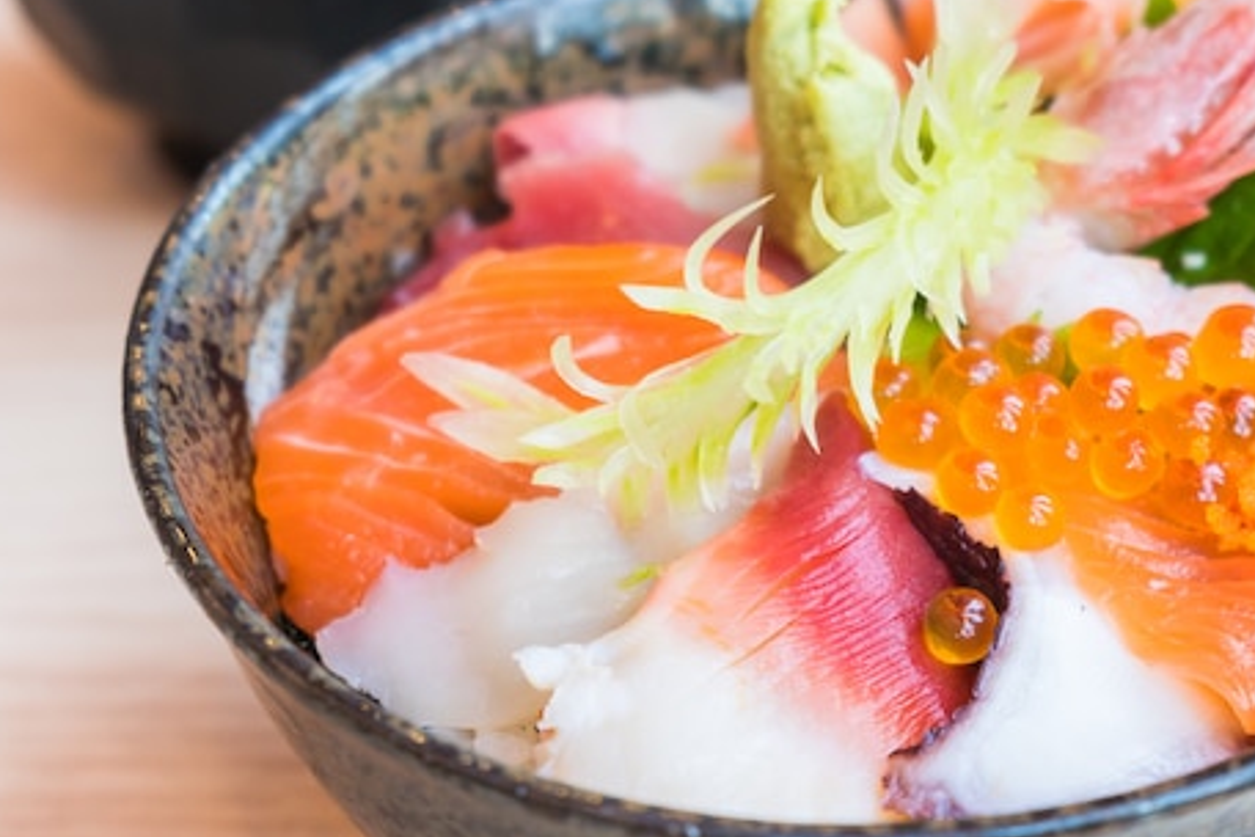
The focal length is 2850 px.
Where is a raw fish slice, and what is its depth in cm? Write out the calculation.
Location: (389, 444)
Edges: (273, 543), (664, 246)
Size in the image = sqrt((664 - 273)^2 + (543 - 246)^2) = 491 px
Actual size: about 5.0 cm
Distance = focal length * actual size / size in the image = 2850 * 5.0 / 491 = 29.0 cm
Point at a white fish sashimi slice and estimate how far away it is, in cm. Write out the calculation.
Location: (763, 659)
Edges: (582, 786), (923, 538)
Size in the image = sqrt((923 - 582)^2 + (786 - 538)^2) = 422 px
Actual size: about 3.8 cm
Distance = focal length * actual size / size in the image = 2850 * 3.8 / 422 = 25.7 cm
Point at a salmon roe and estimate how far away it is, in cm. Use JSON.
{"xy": [1091, 414], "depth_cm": 27.2}
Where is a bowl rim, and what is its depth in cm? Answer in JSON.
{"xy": [716, 827], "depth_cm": 23.1}
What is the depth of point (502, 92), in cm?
33.8
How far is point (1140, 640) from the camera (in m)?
0.26
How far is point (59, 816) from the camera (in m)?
0.32
